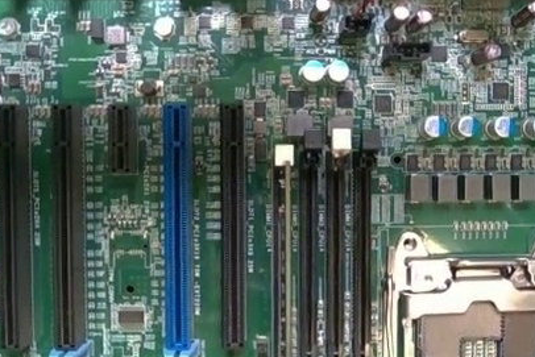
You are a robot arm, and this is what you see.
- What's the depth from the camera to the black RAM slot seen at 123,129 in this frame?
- 188 mm
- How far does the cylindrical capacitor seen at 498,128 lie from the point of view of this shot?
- 194 mm
